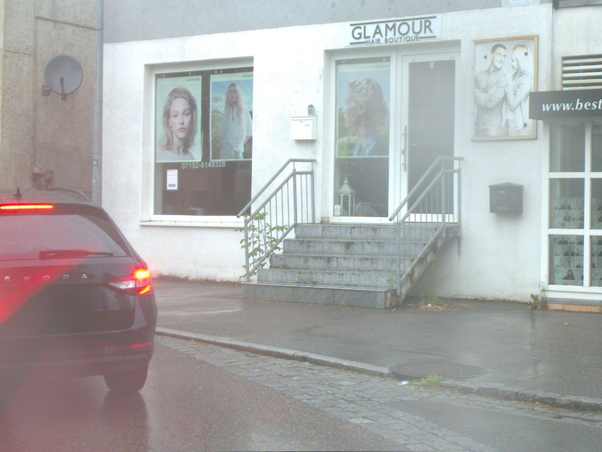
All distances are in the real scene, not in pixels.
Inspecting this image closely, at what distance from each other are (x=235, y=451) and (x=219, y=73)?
12.1 m

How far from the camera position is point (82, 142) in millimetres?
23313

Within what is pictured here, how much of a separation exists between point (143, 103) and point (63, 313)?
11.8 m

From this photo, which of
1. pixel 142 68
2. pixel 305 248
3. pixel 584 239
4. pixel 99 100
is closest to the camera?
pixel 584 239

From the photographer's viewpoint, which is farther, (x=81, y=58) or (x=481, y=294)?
(x=81, y=58)

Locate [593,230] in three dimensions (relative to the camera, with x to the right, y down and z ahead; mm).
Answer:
(3401, 51, 14948)

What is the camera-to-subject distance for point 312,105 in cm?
1787

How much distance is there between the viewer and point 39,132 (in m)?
22.3

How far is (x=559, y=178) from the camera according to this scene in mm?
15262

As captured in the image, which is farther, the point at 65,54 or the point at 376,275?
the point at 65,54

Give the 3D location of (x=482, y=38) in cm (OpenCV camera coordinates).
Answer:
(230, -234, 1627)

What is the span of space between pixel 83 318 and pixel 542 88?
8.95 m

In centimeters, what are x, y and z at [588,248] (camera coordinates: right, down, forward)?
(345, 26, 1542)

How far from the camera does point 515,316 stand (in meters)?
16.1

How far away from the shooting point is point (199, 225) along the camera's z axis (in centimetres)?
1899

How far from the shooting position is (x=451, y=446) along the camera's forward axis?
7.77 m

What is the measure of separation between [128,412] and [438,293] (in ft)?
28.9

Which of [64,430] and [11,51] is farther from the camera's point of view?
[11,51]

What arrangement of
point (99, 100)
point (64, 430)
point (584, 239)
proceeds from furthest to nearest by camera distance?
point (99, 100), point (584, 239), point (64, 430)

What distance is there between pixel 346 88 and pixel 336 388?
8351mm

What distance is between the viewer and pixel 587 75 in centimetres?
1596

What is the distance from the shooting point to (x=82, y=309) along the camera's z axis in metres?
8.30

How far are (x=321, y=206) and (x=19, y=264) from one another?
979 cm
